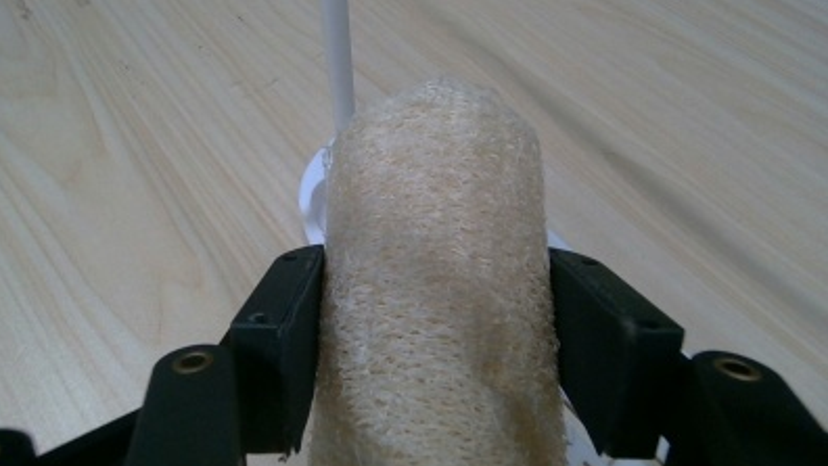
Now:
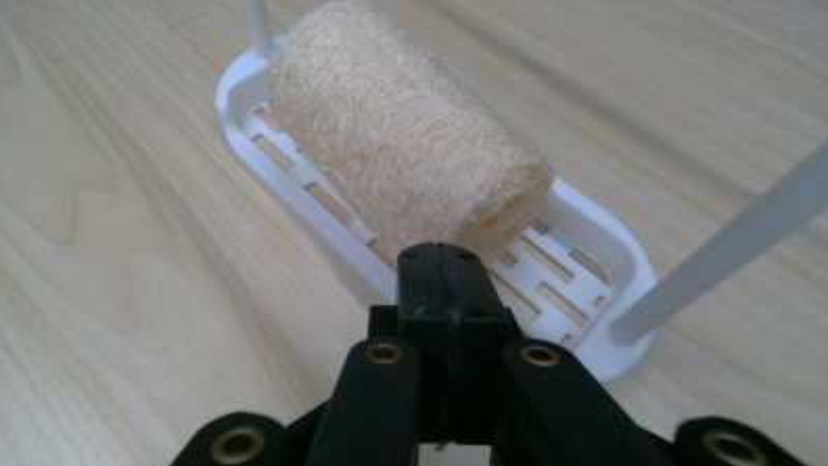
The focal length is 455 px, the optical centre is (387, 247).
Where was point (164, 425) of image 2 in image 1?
out of view
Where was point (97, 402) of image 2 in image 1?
out of view
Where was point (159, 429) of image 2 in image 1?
out of view
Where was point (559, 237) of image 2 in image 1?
hidden
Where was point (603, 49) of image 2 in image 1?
[689, 139]
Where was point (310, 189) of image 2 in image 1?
hidden
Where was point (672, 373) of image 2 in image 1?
out of view
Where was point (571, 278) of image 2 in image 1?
hidden
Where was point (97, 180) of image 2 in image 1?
[180, 273]
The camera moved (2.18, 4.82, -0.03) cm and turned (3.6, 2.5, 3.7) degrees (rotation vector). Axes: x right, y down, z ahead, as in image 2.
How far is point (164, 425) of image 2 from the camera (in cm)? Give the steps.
Same point in image 1: out of view, so can't triangulate
Estimated depth ≈ 12.0 cm
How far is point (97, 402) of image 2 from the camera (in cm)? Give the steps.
Same point in image 1: out of view, so can't triangulate
Estimated depth ≈ 12.2 cm
